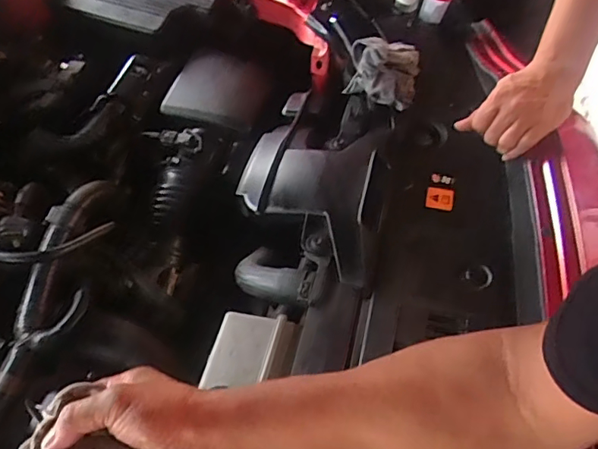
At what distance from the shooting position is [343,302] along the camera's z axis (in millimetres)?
554

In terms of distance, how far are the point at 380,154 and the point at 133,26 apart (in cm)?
47.4

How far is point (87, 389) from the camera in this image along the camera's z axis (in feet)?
1.28

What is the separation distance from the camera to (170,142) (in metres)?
0.77

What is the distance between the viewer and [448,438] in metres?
0.36

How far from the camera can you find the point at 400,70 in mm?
755

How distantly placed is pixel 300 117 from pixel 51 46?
0.44 meters

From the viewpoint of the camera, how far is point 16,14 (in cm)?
84.4

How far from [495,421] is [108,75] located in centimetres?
81.7

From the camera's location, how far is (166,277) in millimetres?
689

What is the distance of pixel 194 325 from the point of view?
26.79 inches

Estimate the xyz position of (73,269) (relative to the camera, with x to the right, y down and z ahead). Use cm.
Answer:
(-26.5, 5.3, 61.9)

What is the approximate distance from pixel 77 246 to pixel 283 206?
0.25 m

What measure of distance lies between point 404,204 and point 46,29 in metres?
0.65

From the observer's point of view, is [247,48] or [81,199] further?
[247,48]

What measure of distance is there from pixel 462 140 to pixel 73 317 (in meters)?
0.52

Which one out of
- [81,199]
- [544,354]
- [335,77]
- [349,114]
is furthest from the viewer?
[335,77]

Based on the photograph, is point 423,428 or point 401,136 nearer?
point 423,428

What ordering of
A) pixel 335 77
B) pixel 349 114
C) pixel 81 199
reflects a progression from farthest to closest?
pixel 335 77 > pixel 349 114 > pixel 81 199

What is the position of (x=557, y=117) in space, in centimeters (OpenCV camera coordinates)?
(31.4, -13.1, 63.8)

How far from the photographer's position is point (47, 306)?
23.42 inches

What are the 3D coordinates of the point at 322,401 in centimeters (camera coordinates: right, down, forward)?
(1.7, 12.4, 36.8)

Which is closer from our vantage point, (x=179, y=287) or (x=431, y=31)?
(x=179, y=287)
